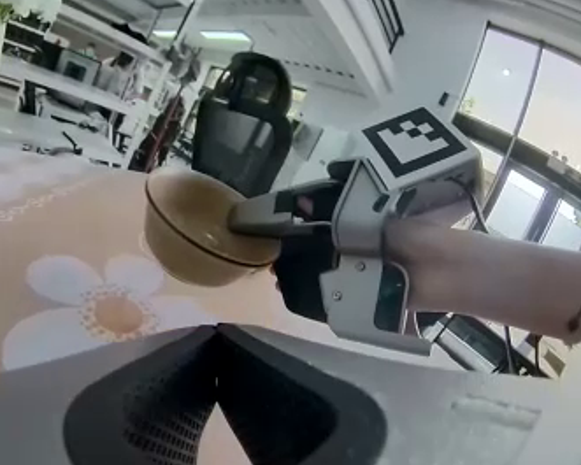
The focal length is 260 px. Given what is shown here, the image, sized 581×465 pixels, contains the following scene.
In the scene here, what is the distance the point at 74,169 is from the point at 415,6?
17.705 feet

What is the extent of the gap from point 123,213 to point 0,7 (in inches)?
11.75

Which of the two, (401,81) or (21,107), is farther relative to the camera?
(401,81)

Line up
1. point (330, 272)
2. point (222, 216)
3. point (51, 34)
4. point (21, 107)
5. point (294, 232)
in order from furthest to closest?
point (51, 34) > point (21, 107) > point (222, 216) > point (294, 232) > point (330, 272)

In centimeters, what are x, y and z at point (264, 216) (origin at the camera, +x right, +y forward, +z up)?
(-2.0, 20.9, 1.2)

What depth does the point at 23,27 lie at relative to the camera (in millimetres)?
2416

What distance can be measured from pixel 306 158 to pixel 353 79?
1.560m

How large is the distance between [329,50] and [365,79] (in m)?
0.741

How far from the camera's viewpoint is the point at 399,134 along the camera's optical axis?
17.5 cm

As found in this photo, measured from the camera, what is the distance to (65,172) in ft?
0.983

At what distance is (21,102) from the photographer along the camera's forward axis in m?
1.313

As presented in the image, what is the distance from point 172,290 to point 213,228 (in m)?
0.080

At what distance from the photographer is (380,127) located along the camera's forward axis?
0.184m

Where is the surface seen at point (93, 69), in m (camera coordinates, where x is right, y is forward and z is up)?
(-1.538, 1.503, 1.323)

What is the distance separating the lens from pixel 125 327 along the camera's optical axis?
178mm

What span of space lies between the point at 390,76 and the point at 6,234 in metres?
4.375

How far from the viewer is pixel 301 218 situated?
19.8cm

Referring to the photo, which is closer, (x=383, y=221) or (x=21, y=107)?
(x=383, y=221)

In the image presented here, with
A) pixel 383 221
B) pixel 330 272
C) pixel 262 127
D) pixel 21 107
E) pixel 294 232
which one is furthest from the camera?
pixel 21 107

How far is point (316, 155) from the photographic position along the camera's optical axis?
4024 millimetres

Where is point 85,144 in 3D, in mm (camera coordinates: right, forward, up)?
(-1364, 1373, 574)

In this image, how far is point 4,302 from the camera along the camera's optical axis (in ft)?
0.382

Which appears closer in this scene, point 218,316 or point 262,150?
point 218,316
